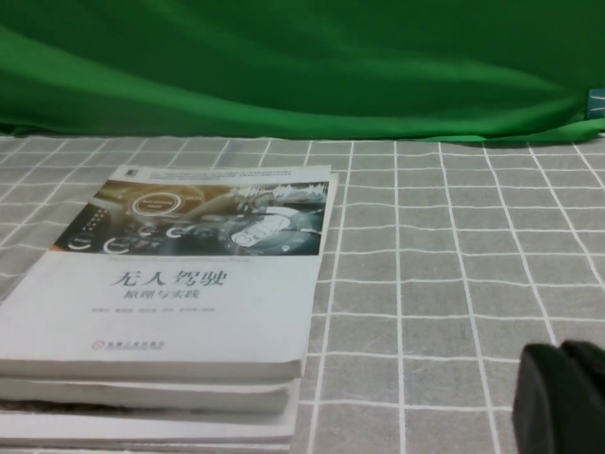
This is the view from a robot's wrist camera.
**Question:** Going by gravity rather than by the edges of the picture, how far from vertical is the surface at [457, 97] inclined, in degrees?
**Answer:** 0°.

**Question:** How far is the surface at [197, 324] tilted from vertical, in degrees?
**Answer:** 89°.

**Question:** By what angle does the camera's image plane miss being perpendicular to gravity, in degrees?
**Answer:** 59°.

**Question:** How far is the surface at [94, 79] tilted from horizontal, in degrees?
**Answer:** 62°.

